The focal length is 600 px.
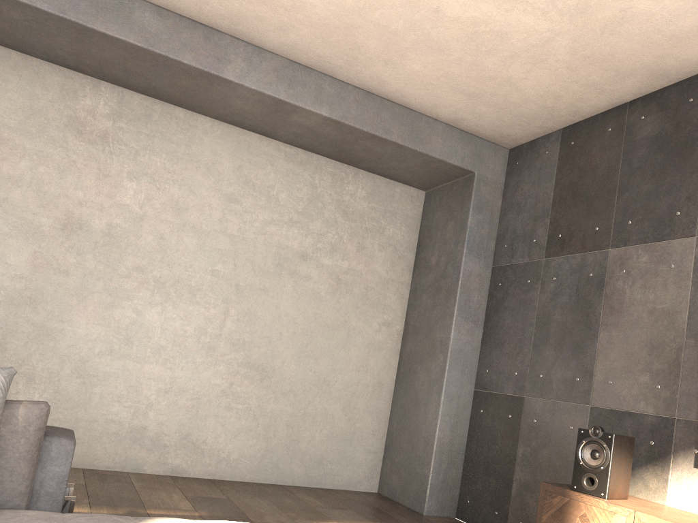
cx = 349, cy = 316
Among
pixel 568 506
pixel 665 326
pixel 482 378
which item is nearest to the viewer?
pixel 568 506

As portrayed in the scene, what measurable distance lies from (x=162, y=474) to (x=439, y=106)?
136 inches

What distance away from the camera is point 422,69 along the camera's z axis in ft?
13.3

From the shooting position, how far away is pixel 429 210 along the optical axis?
17.8 ft

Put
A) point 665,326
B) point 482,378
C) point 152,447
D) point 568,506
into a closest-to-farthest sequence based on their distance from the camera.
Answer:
point 568,506 < point 665,326 < point 152,447 < point 482,378

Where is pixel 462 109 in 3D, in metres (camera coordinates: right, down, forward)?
(0.85, -1.55, 4.50)

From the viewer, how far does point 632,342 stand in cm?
361

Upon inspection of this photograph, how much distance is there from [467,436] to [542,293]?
1.29 metres

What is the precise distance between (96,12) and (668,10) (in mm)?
3234

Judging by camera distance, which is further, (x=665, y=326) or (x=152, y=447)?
(x=152, y=447)

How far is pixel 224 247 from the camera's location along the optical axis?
4725mm

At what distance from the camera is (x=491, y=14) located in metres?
3.35

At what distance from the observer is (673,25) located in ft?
10.5

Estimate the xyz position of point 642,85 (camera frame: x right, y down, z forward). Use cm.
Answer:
(185, -146, 379)

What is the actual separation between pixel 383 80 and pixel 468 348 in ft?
6.99

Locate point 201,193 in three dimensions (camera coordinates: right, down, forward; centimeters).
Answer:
(-114, -96, 465)

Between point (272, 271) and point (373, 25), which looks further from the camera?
point (272, 271)

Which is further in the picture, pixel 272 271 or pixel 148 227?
pixel 272 271

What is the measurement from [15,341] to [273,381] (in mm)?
1867

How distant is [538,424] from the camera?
4142 mm

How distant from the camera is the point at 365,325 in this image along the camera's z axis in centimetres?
526

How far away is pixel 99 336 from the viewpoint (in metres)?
4.31

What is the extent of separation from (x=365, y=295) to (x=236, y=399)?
4.67 ft
